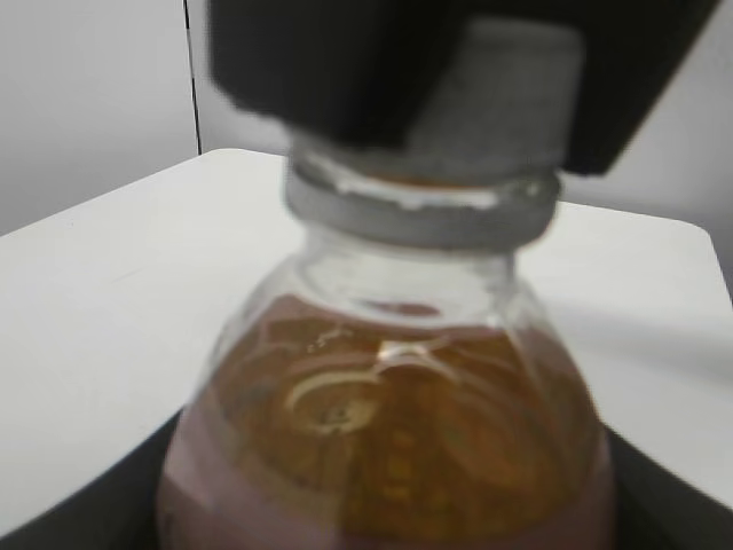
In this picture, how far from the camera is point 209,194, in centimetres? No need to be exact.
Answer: 60 centimetres.
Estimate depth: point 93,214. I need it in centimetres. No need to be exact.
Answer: 54 centimetres.
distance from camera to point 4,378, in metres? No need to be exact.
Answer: 0.33 metres.
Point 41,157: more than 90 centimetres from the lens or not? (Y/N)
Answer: N.
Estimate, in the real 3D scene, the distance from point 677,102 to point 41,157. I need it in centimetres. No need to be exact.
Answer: 66 centimetres.
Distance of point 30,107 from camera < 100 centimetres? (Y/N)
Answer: Y.
